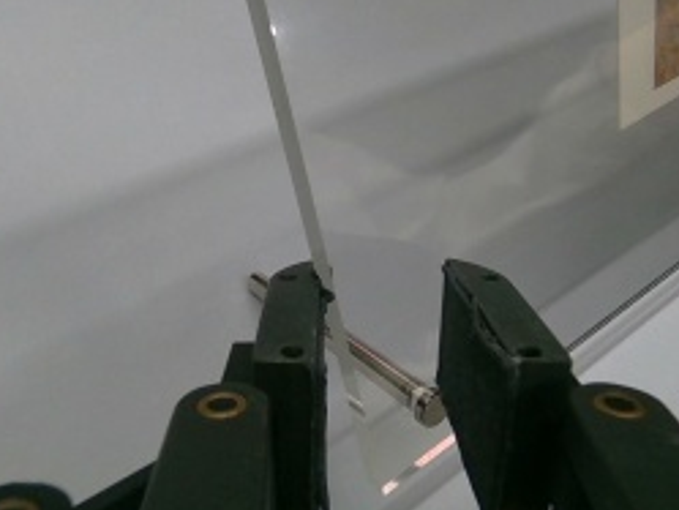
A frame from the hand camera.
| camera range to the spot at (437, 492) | 5.4 in |
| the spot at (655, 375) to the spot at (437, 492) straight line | 3.1 in |
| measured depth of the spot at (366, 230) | 7.4 in |
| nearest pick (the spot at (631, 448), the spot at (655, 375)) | the spot at (631, 448) |
